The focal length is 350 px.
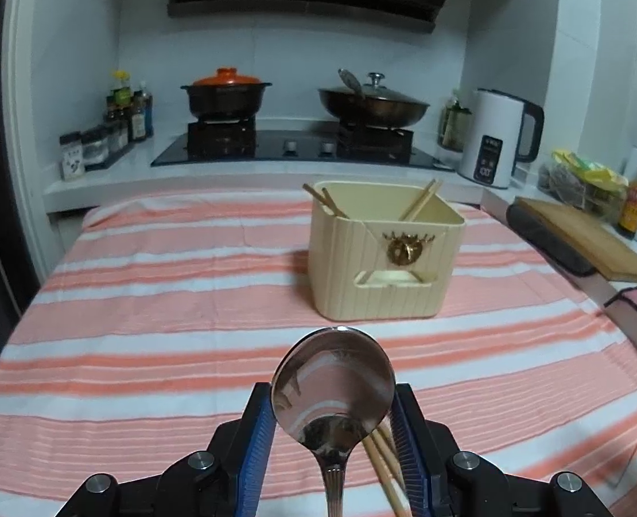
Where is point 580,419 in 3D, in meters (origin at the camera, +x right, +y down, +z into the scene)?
(0.283, 0.164, 0.275)

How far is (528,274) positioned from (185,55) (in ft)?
3.943

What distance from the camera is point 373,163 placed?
837 mm

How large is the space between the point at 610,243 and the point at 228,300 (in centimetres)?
72.3

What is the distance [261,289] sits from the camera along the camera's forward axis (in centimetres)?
44.1

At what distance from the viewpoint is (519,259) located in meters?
0.565

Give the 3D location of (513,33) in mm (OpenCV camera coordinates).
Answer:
(615, -765, 859)

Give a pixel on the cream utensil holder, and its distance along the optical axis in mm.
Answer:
[385, 250], 360 mm

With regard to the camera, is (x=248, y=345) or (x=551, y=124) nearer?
(x=248, y=345)

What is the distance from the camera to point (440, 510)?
0.057m

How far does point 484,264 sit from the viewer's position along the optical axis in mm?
551

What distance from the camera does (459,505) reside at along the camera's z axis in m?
0.058

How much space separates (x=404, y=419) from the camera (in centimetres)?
9.1

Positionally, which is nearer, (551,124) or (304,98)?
(551,124)

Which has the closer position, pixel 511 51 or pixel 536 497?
pixel 536 497

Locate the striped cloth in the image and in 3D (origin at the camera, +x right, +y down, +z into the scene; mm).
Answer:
(150, 325), at (-189, 70, 362)

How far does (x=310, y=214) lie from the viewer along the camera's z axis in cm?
66.0

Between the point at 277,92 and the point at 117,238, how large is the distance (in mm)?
845

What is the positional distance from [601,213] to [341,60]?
97.5 cm

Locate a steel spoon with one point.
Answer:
[334,382]
